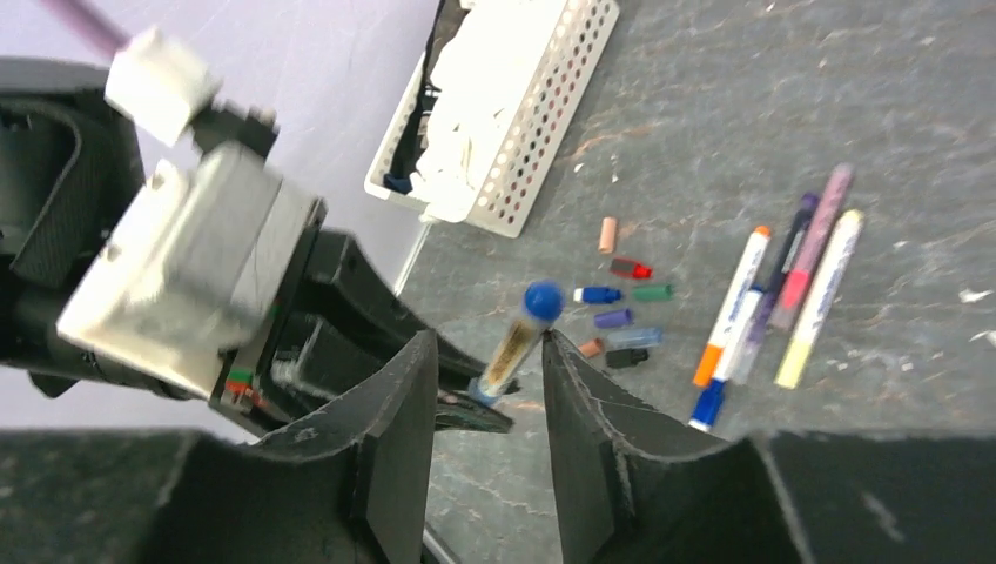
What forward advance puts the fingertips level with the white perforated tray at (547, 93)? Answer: About 37.1 cm.
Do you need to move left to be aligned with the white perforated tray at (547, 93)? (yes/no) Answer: No.
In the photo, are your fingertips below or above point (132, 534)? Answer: The fingertips appear above point (132, 534) in the photo.
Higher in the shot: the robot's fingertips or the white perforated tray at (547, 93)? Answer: In the shot, the white perforated tray at (547, 93) appears higher than the robot's fingertips.
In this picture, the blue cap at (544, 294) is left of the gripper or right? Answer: Right, that's it.
